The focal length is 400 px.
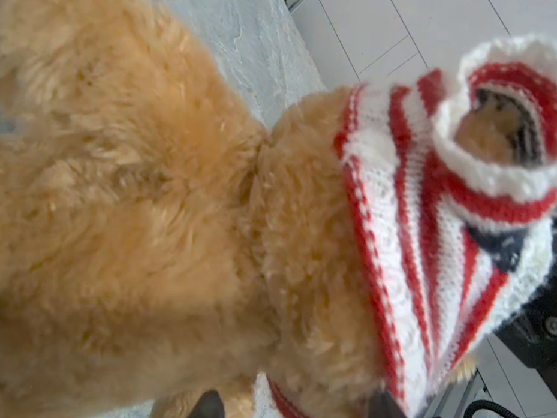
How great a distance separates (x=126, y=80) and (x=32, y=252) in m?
0.04

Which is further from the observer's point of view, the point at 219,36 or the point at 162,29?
the point at 219,36

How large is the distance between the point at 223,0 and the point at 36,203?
589 mm

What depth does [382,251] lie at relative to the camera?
9.5 centimetres

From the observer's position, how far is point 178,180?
4.32 inches

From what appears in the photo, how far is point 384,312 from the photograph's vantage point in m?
0.09

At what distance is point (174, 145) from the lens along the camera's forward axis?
0.11m

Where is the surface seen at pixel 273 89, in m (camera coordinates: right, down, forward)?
(-0.007, -0.171, 0.603)

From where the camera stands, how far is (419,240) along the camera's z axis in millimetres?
100

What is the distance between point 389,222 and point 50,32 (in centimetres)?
8.9

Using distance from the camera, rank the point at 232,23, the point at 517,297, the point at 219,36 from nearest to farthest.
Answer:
the point at 517,297 < the point at 219,36 < the point at 232,23

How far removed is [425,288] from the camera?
3.89 inches

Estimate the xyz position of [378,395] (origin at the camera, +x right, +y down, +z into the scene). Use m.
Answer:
(0.023, 0.039, 0.092)

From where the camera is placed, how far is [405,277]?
9.7 cm

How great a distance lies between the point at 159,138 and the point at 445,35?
72.7cm

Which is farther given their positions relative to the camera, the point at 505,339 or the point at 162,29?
the point at 505,339

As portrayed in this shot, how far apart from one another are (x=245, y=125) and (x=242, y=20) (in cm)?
56.3

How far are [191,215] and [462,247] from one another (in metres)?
0.07

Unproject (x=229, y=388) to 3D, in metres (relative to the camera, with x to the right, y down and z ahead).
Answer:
(-0.014, 0.049, 0.124)

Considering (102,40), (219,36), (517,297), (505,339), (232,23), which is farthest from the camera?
(232,23)

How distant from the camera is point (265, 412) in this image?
0.36 metres

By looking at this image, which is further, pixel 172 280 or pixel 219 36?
pixel 219 36

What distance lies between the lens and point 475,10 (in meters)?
0.66
